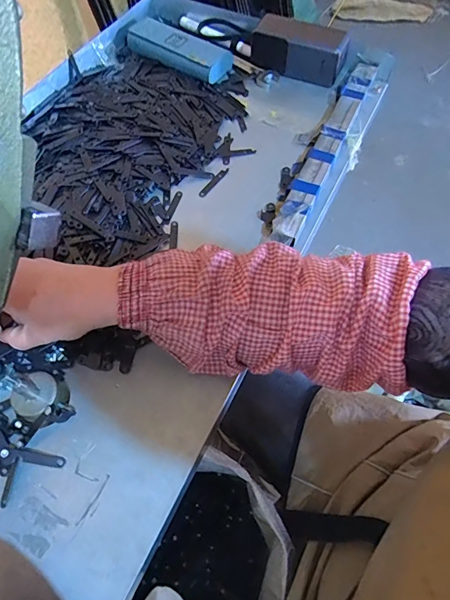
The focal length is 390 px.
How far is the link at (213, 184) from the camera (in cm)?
48.0
